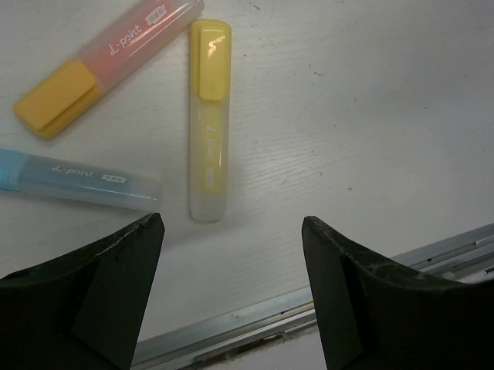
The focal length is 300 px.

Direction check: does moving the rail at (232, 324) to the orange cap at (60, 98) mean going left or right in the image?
Left
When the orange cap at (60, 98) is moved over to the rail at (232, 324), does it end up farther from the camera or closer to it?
Farther
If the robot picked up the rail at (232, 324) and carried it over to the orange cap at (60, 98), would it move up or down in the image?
Up
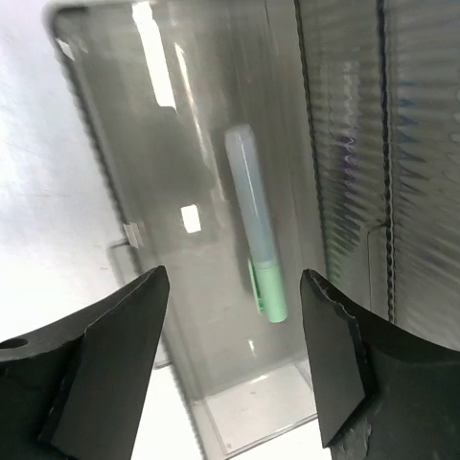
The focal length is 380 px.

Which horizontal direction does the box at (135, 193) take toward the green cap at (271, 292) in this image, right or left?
Right
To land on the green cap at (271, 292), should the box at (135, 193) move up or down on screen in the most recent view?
Down
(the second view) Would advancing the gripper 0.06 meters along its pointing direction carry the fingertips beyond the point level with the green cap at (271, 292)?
Yes
